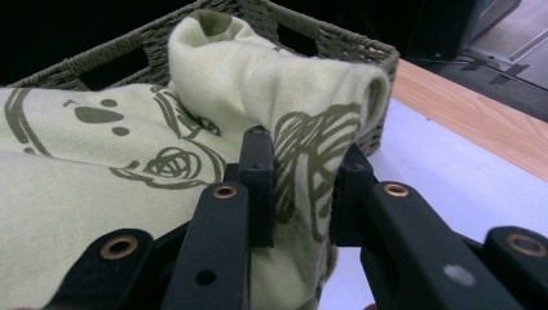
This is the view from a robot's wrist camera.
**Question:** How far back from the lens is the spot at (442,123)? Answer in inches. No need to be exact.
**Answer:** I'd say 14 in.

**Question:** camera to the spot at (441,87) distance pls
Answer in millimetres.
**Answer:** Close to 393 mm.

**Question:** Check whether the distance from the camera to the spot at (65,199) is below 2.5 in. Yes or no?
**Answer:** No

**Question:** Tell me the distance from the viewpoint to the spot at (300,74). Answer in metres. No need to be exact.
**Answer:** About 0.10 m.

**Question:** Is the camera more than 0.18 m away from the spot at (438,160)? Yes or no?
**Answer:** Yes

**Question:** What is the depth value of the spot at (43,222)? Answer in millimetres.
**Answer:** That's 97 mm.

